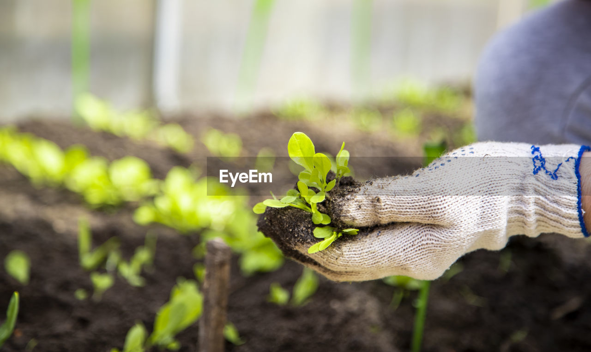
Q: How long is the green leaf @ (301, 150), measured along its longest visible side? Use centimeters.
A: 2.6 cm
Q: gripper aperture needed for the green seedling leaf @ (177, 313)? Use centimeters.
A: 2.9 cm
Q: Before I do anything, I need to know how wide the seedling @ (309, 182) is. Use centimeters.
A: 7.4 cm
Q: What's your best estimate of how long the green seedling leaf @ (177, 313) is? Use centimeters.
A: 6.2 cm
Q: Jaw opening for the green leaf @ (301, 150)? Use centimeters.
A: 1.6 cm
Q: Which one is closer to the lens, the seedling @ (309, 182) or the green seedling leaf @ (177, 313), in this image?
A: The seedling
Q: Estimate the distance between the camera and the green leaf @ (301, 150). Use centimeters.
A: 38.4 cm
